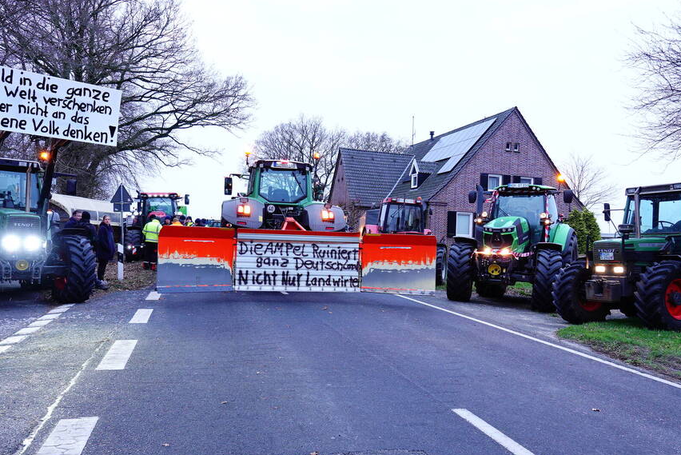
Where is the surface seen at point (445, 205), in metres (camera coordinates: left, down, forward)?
(-5.82, -1.23, 35.68)

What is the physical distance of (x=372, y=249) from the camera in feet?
39.9

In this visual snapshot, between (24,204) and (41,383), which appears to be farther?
(24,204)

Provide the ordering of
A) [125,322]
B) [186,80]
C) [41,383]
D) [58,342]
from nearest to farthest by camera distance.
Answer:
[41,383] < [58,342] < [125,322] < [186,80]

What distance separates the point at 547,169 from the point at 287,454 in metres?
36.4

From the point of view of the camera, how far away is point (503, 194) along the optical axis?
15348 millimetres

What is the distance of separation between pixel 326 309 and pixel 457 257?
13.6ft

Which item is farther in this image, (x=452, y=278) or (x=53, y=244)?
(x=452, y=278)

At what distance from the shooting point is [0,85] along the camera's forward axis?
10473 millimetres

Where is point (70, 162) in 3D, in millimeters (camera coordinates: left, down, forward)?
(12054, -2892, 28622)

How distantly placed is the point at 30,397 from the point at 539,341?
21.6ft

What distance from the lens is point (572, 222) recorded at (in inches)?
1336

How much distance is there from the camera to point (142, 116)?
3094cm

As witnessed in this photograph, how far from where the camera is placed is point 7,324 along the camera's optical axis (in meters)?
9.38

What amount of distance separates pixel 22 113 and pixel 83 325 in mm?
3936

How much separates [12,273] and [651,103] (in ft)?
40.9

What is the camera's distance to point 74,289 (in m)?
11.7

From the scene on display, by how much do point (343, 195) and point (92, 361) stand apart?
3834 centimetres

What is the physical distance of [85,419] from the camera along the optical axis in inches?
182

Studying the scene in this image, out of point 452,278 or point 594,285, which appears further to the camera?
point 452,278

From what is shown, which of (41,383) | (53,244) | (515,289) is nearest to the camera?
(41,383)

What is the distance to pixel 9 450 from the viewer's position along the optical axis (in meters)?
3.98

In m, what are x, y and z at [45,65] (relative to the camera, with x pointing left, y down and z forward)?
(9.59, -5.28, 20.88)
